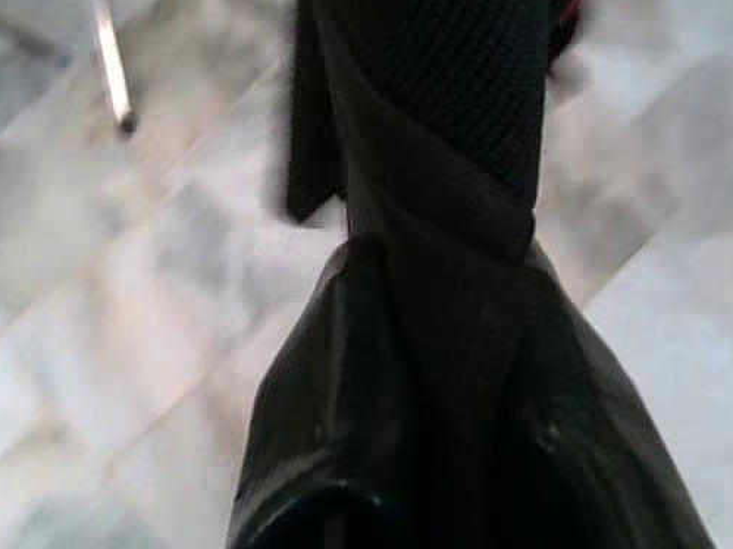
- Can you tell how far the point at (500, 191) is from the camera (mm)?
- Depth: 63 mm.
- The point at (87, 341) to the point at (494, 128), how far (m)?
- Approximately 0.855 m.
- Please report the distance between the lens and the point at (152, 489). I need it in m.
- That's 0.730 m.
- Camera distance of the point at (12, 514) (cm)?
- Depth: 72.8 cm.
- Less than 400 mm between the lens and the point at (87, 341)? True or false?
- False
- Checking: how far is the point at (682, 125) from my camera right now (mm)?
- Roughly 907 mm from the viewpoint.
